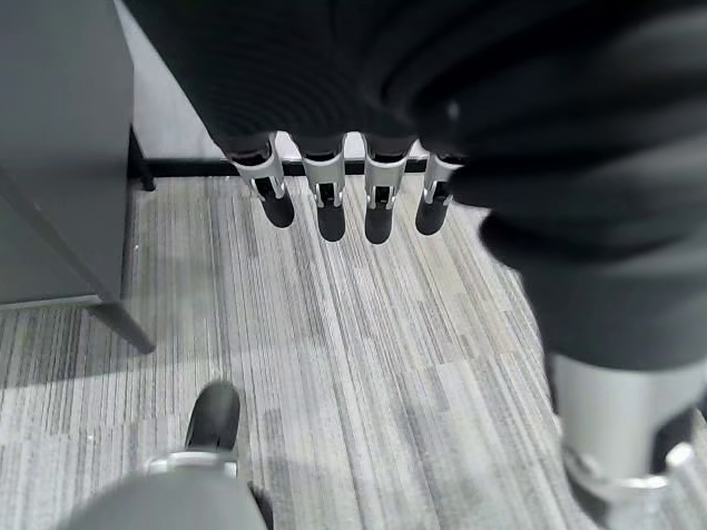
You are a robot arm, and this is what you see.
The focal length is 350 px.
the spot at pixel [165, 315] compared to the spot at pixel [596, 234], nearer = the spot at pixel [596, 234]
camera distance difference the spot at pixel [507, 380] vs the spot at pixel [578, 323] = 63.7 centimetres
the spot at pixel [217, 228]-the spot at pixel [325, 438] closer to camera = the spot at pixel [325, 438]
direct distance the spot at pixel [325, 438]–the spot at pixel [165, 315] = 36.7 centimetres
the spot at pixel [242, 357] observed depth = 62.9 centimetres
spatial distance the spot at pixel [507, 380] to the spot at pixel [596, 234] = 74.8 centimetres
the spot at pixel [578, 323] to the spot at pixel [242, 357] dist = 63.2 centimetres
